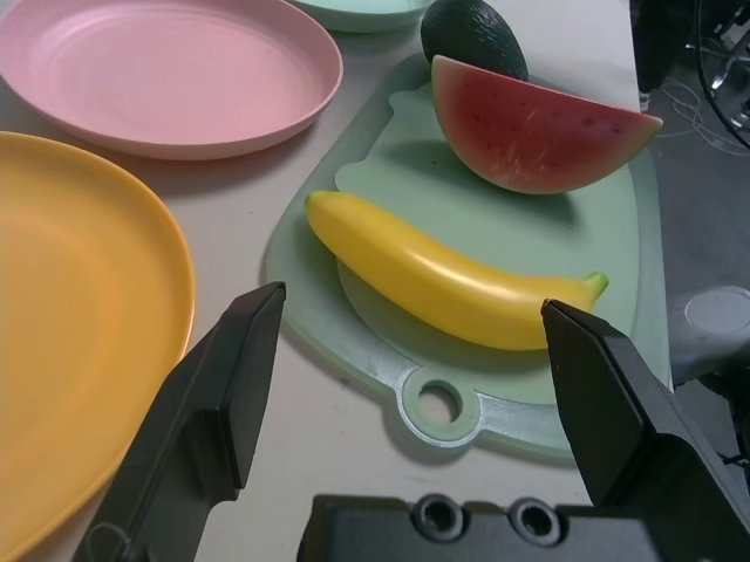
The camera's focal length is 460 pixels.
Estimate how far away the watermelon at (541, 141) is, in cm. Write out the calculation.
Real size ≈ 12.0 cm
Edge pixels: (436, 111), (622, 165)
Apparent size = √((622 - 436)² + (165 - 111)²) = 194 px
Depth = focal length · real size / apparent size = 460 · 12.0 / 194 = 28.5 cm
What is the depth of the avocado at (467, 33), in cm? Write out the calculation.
Real size ≈ 7.3 cm
Edge pixels: (422, 25), (518, 43)
Apparent size = √((518 - 422)² + (43 - 25)²) = 98 px
Depth = focal length · real size / apparent size = 460 · 7.3 / 98 = 34.3 cm
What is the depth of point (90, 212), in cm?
22.5
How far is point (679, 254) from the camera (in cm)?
154.0
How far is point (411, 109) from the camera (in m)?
0.343
